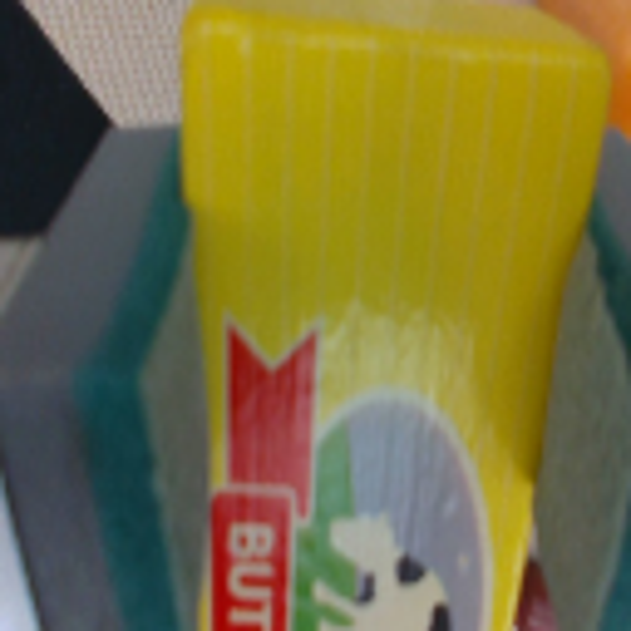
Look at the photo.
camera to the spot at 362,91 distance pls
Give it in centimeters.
6.0 cm

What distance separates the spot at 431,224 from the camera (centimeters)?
6.4 cm

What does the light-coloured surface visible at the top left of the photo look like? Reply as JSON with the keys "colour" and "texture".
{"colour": "beige", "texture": "woven"}

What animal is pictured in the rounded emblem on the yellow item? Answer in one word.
Cow

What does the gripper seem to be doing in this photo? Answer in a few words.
Gripping a yellow package

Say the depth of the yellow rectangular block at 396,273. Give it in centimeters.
6.5 cm

